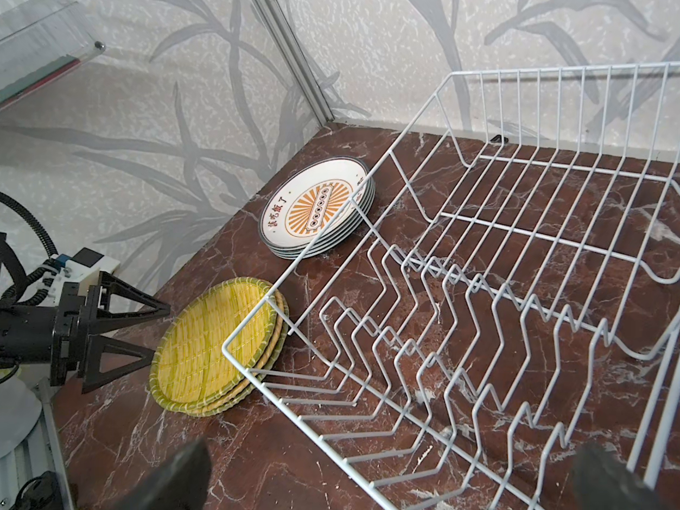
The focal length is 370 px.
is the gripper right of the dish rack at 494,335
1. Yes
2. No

2. No

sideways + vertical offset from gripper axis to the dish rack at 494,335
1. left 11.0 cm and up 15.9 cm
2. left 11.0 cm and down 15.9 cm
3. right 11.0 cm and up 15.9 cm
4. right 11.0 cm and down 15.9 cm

4. right 11.0 cm and down 15.9 cm

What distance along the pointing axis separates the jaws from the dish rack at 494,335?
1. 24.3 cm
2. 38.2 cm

1. 24.3 cm

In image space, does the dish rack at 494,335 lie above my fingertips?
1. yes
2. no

1. yes

